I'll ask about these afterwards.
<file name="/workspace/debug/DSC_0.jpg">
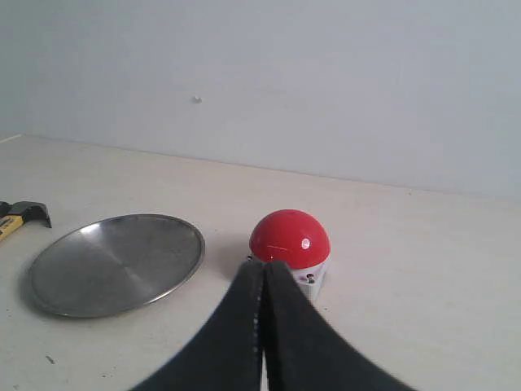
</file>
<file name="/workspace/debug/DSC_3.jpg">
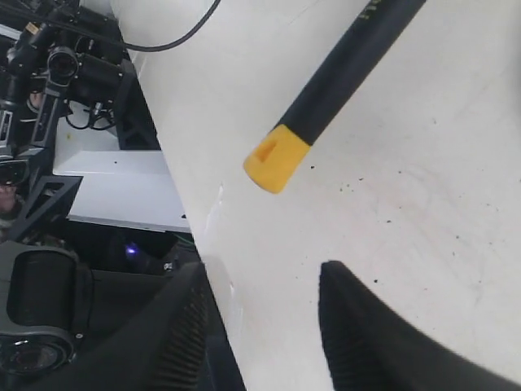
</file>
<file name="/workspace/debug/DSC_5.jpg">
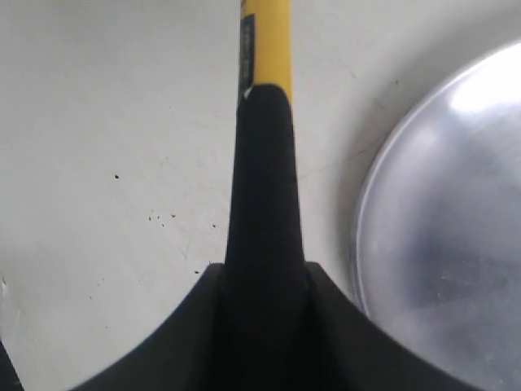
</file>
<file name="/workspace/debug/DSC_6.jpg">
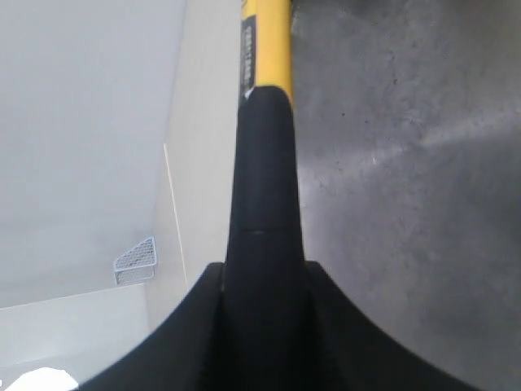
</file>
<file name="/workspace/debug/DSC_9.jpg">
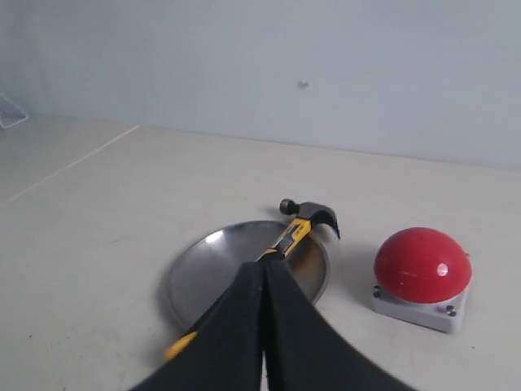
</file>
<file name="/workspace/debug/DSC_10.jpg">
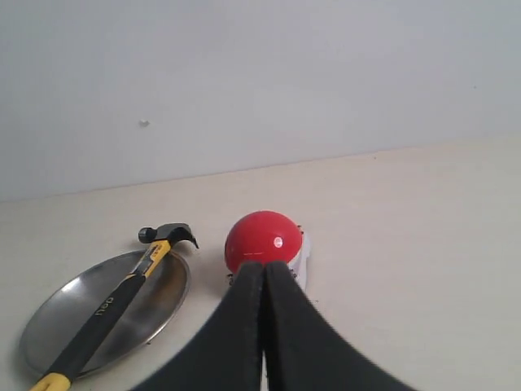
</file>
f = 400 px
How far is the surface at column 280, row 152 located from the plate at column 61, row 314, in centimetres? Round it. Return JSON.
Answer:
{"result_cm": 42}
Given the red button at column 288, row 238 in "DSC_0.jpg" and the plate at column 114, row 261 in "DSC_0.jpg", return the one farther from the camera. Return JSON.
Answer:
{"result": "plate"}
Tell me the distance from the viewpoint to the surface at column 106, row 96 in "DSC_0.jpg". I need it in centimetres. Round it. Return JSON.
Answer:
{"result_cm": 85}
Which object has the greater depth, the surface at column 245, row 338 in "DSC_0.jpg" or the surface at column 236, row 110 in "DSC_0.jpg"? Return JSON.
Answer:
{"result": "surface at column 236, row 110 in \"DSC_0.jpg\""}
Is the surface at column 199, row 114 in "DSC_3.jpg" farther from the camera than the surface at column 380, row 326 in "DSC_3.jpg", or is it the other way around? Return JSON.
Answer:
{"result": "surface at column 199, row 114 in \"DSC_3.jpg\""}
